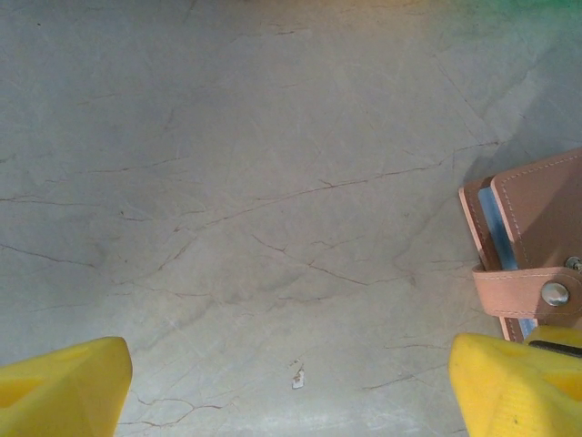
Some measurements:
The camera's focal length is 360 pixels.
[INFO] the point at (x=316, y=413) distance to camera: 16.6 cm
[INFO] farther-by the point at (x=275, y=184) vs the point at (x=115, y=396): 8.5 cm
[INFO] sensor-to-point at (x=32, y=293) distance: 15.2 cm
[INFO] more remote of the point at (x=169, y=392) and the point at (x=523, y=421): the point at (x=169, y=392)
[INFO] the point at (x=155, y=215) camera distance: 16.2 cm
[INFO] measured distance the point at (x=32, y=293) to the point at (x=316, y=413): 13.7 cm
